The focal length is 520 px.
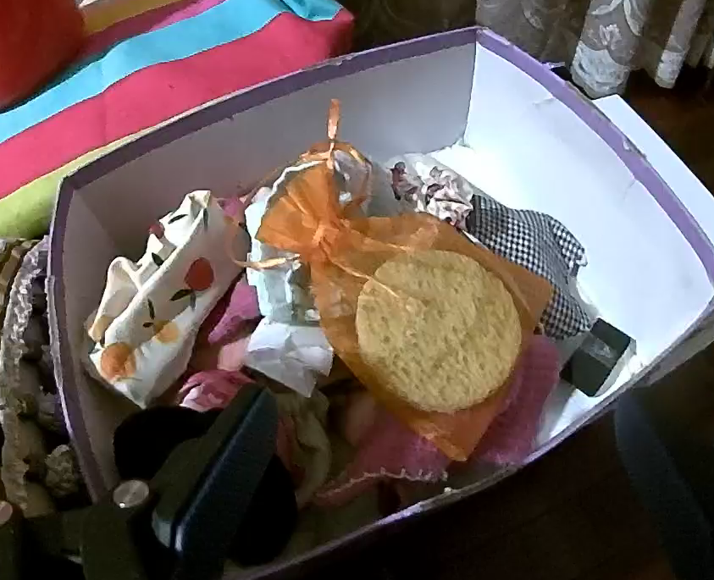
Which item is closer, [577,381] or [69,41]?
[577,381]

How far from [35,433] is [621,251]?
0.33 metres

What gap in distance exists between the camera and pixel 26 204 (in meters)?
0.29

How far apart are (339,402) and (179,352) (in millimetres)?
89

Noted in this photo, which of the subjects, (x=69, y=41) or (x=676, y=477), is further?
(x=69, y=41)

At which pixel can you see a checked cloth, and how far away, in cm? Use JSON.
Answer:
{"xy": [527, 245], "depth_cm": 29.8}

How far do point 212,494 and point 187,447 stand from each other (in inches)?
0.54

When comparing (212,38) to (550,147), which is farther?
(212,38)

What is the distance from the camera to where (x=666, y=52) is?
949 mm

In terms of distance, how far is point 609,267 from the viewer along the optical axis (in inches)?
11.99

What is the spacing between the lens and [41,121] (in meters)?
0.33

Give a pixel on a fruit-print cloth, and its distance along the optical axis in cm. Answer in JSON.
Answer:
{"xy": [162, 304], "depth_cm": 25.2}

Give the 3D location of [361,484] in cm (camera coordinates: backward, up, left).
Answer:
(-22.0, -8.6, 0.0)

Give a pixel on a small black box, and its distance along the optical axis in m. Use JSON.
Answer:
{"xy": [600, 356], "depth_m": 0.293}

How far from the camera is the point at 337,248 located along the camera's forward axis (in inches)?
9.34

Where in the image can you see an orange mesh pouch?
(424, 313)

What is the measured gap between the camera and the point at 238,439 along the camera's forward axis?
9.9 centimetres

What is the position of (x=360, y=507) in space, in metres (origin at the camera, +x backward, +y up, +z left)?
(-0.226, -0.100, 0.001)

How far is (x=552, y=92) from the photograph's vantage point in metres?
0.29

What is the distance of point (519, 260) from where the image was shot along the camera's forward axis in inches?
11.59

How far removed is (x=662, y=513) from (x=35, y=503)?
0.21m
